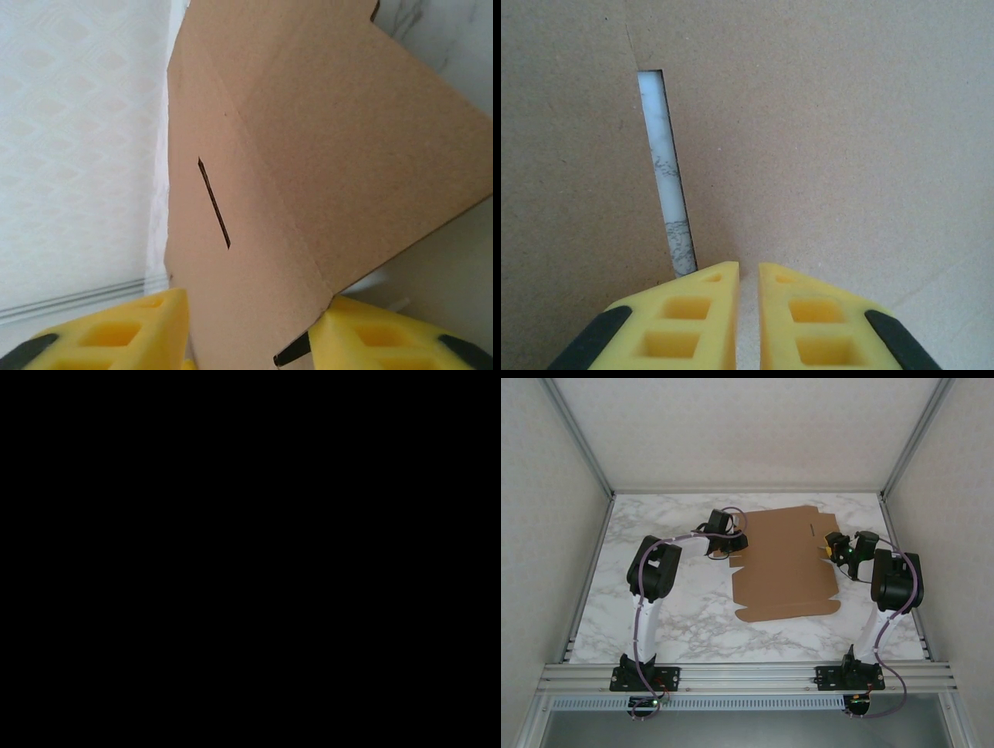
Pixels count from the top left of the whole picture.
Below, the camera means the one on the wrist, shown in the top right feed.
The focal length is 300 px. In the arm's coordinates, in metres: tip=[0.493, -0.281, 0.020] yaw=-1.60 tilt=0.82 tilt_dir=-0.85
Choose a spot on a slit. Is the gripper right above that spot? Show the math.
Slit: at (667, 177)
Going straight down, the gripper lands at: (738, 273)
Gap right in the picture ≈ -0.025 m
Gap up in the picture ≈ 0.031 m
Picture right, in the arm's axes = (cos(yaw), sin(yaw)) = (cos(-1.60), sin(-1.60)) = (-0.029, -1.000)
Picture up, in the arm's axes = (-sin(yaw), cos(yaw)) = (1.000, -0.029)
Move = gap right * picture right + gap up * picture up = -0.025 * (-0.029, -1.000) + 0.031 * (1.000, -0.029) = (0.032, 0.024) m
New position = tip + move = (0.493, -0.281) + (0.032, 0.024) = (0.525, -0.257) m
Length of the move = sqrt(0.032^2 + 0.024^2) = 0.040 m
Lined up (within 0.02 m)? 0.040 >= 0.02, so no
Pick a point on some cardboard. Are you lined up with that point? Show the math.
Cardboard: at (825, 140)
Going straight down, the gripper lands at: (738, 273)
Gap right in the picture ≈ 0.043 m
Gap up in the picture ≈ 0.048 m
Picture right, in the arm's axes = (cos(yaw), sin(yaw)) = (cos(-1.60), sin(-1.60)) = (-0.029, -1.000)
Picture up, in the arm's axes = (-sin(yaw), cos(yaw)) = (1.000, -0.029)
Move = gap right * picture right + gap up * picture up = 0.043 * (-0.029, -1.000) + 0.048 * (1.000, -0.029) = (0.047, -0.044) m
New position = tip + move = (0.493, -0.281) + (0.047, -0.044) = (0.540, -0.325) m
Length of the move = sqrt(0.047^2 + (-0.044)^2) = 0.064 m
Lined up (within 0.02 m)? 0.064 >= 0.02, so no
